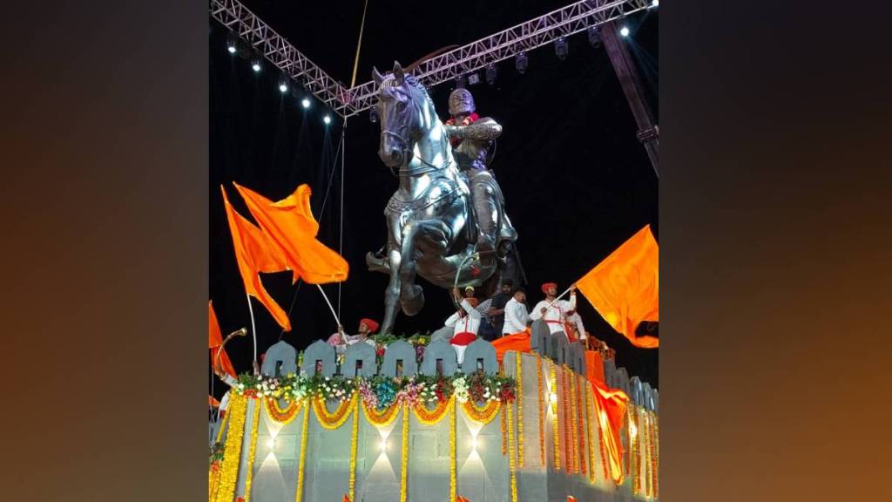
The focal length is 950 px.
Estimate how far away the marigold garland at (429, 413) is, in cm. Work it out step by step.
Opposite edges: (412, 411), (450, 404)
Actual span ≈ 39.7 cm
Span in the image = sqrt((450 - 412)^2 + (411 - 404)^2) = 39 px
Depth = focal length * actual span / span in the image = 950 * 39.7 / 39 = 967.1 cm
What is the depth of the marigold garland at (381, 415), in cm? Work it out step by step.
Opposite edges: (362, 410), (400, 410)
Actual span ≈ 40.0 cm
Span in the image = 400 - 362 = 38 px
Depth = focal length * actual span / span in the image = 950 * 40.0 / 38 = 1000.0 cm
